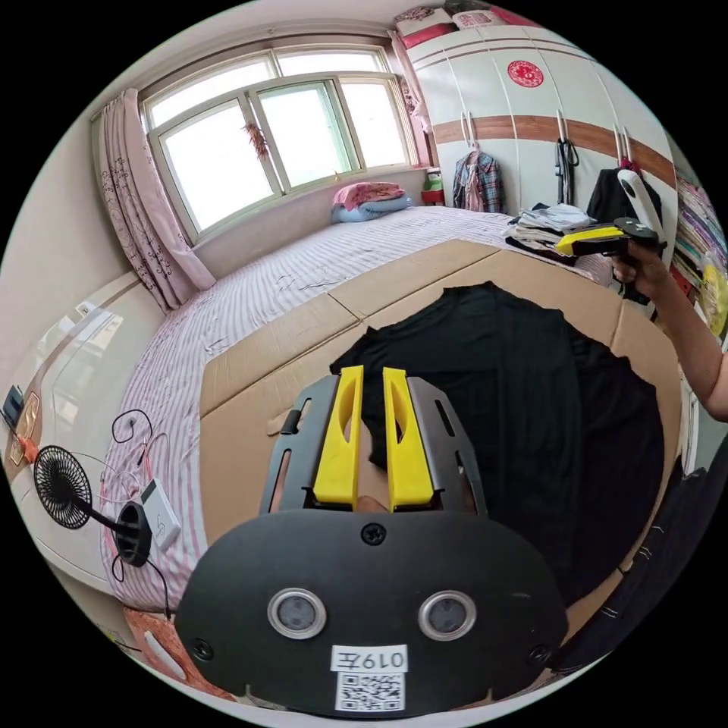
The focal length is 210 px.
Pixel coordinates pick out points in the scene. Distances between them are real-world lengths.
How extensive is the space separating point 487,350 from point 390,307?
0.297m

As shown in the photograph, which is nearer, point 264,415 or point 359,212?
point 264,415

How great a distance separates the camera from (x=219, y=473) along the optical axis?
1.179 ft

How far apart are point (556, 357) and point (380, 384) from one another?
14.15 inches

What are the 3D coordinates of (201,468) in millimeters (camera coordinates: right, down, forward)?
(-390, 230, 378)

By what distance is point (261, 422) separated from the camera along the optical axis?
425 mm

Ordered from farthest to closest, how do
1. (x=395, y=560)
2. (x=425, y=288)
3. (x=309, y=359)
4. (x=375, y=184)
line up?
(x=375, y=184), (x=425, y=288), (x=309, y=359), (x=395, y=560)

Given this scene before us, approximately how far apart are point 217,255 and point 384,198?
167.8 cm

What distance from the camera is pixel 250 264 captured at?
1.712 meters

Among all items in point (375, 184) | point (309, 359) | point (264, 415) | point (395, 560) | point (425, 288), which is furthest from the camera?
point (375, 184)

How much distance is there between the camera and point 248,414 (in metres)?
0.448

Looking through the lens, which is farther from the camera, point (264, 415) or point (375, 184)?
point (375, 184)

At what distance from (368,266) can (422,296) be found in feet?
1.464

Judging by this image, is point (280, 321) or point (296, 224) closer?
point (280, 321)

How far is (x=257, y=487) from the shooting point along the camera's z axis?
12.75 inches

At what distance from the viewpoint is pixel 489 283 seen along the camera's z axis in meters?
0.533

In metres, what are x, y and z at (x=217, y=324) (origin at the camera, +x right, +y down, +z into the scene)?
(-0.785, -0.240, 0.939)

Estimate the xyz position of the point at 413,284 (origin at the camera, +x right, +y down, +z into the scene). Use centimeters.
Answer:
(14.7, -27.4, 64.4)

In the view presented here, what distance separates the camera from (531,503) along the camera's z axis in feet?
0.629

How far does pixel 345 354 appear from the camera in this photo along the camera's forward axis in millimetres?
482

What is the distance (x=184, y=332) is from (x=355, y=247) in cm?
118.7

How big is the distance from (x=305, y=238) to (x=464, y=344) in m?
1.993

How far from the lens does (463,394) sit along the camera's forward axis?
0.336 meters
